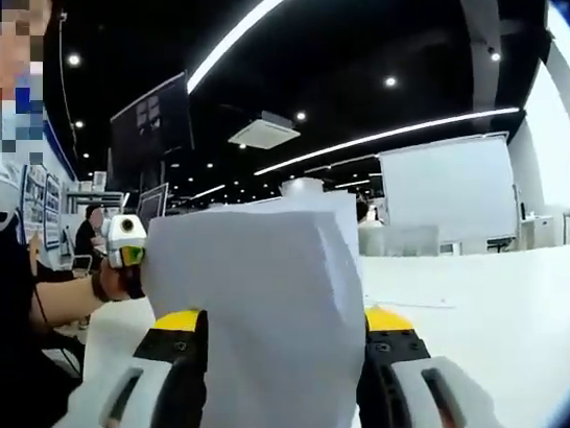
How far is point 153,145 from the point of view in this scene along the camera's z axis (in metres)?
0.804

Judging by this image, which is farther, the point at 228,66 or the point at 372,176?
the point at 372,176

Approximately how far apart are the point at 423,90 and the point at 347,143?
2141 millimetres

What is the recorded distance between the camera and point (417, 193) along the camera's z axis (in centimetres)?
113.0

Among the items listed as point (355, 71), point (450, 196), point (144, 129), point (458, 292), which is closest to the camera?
point (458, 292)

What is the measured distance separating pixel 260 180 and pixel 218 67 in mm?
3629

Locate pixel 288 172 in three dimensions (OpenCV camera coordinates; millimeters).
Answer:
(99, -1100, 5802)

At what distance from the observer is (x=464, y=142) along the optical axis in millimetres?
930

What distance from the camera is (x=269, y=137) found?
11.934 ft

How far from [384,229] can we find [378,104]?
9.709 feet

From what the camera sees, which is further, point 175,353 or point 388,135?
point 388,135

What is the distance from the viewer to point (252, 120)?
3.151 metres

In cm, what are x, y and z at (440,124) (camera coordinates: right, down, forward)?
(319.0, -182.9, 341.3)

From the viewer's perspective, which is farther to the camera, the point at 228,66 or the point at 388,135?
the point at 388,135

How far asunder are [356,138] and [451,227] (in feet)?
12.271

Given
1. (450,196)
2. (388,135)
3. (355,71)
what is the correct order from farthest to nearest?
1. (388,135)
2. (355,71)
3. (450,196)

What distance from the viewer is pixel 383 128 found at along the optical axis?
12.929 feet

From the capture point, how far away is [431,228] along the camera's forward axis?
92.9cm

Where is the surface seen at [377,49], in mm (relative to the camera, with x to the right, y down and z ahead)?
(1132, -1996, 1939)

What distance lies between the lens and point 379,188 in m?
2.882

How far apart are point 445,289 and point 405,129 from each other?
13.771 feet

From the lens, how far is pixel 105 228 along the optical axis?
0.956ft

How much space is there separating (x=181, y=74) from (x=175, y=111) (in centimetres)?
16.6
